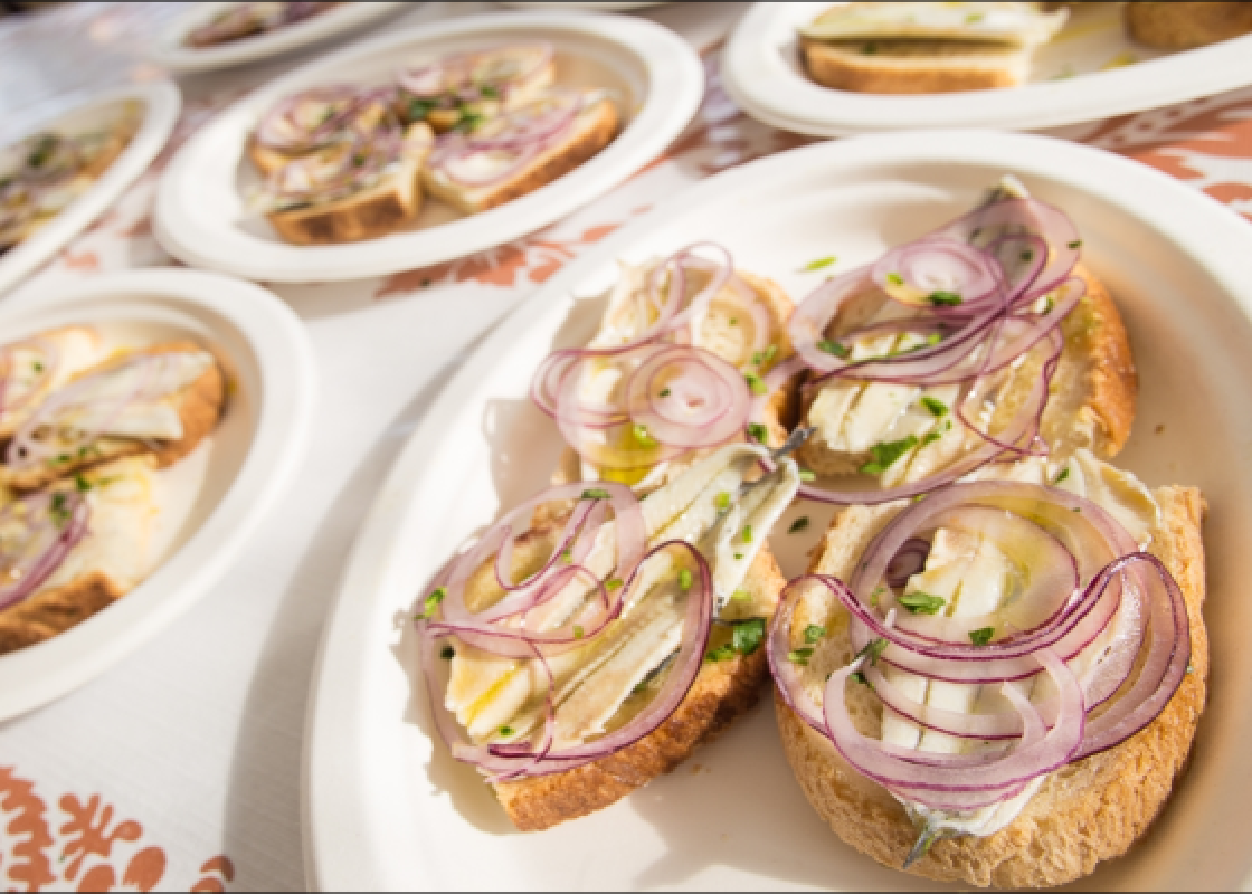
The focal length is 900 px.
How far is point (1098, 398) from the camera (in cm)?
20.3
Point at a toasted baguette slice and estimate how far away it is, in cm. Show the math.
Position in the image: (1067, 796)
Opposite edges: (808, 796), (1201, 698)
Size in the image = sqrt((1201 - 808)^2 + (796 - 698)^2) = 405 px
Physical size: about 7.4 cm
Depth = focal length * physical size / size in the image = 900 * 7.4 / 405 = 16.4 cm
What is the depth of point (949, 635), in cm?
17.5
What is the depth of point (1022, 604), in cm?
17.7
